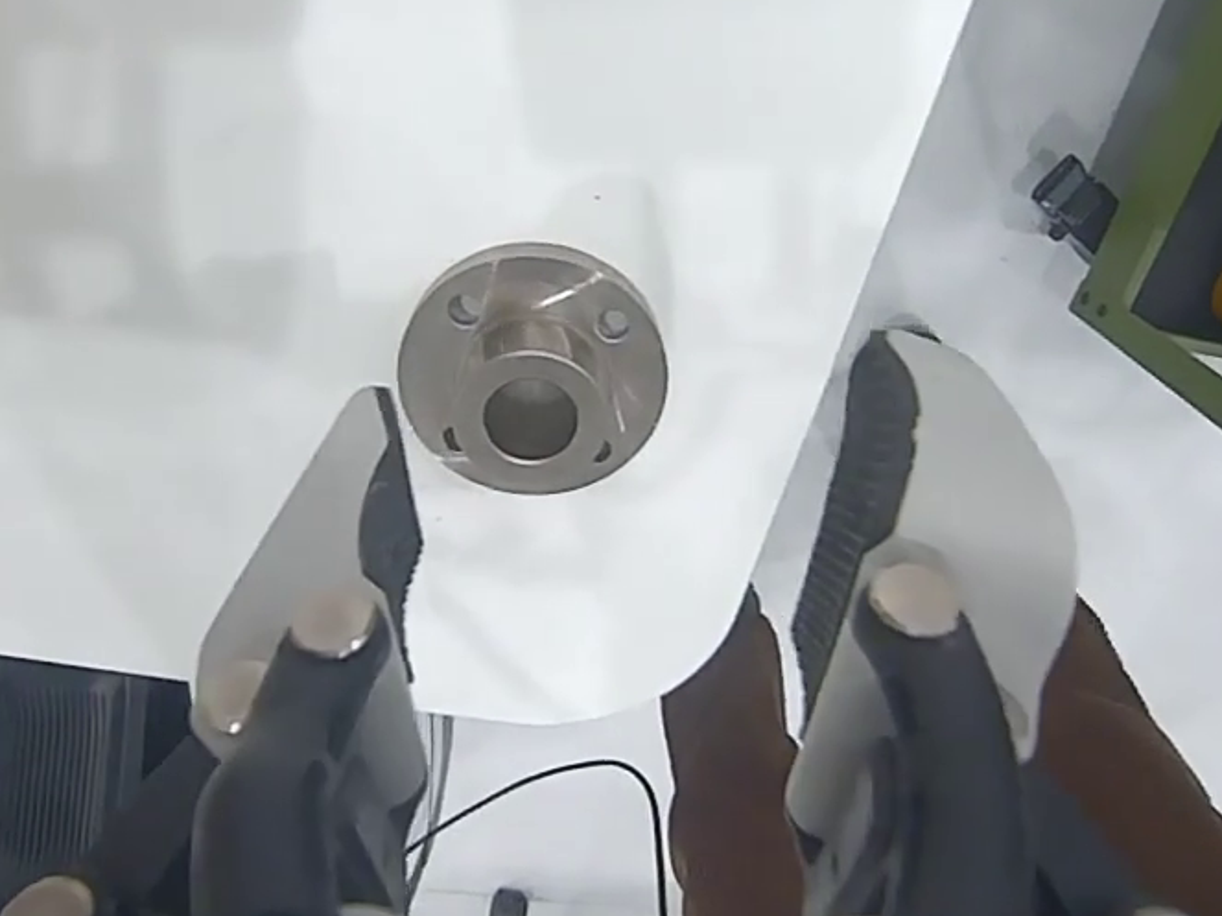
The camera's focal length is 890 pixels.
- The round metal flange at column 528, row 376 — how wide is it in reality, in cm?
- about 5.6 cm
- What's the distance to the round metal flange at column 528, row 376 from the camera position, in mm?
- about 170 mm
